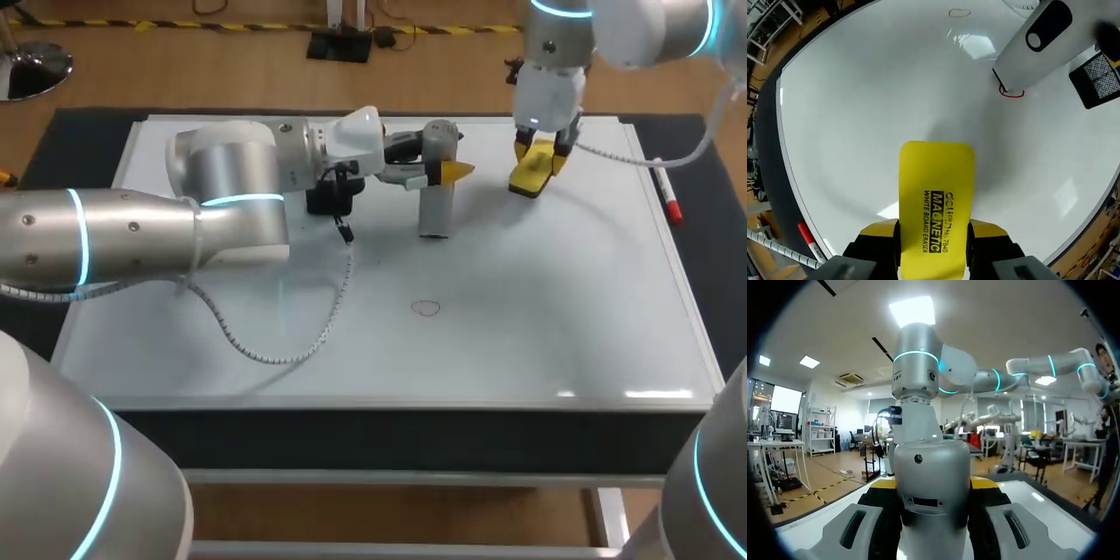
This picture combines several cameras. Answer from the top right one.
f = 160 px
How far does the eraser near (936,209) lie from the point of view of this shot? ~0.088 meters
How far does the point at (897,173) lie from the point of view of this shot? ~0.169 meters
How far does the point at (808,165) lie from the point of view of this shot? ~0.175 meters
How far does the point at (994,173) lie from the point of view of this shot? ~0.165 meters
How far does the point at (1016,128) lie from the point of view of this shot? ~0.172 meters
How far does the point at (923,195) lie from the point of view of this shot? ~0.089 meters
